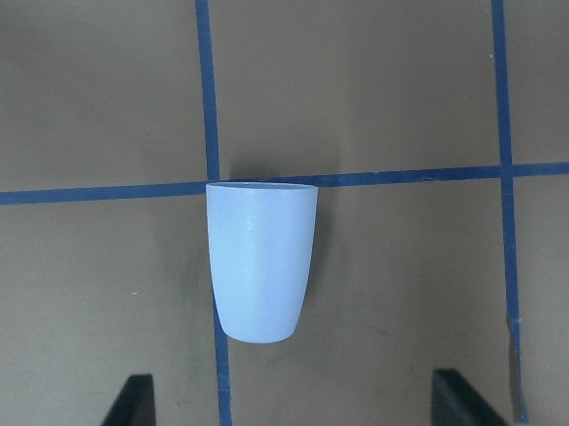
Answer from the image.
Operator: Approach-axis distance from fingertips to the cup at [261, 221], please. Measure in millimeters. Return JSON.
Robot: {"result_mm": 131}
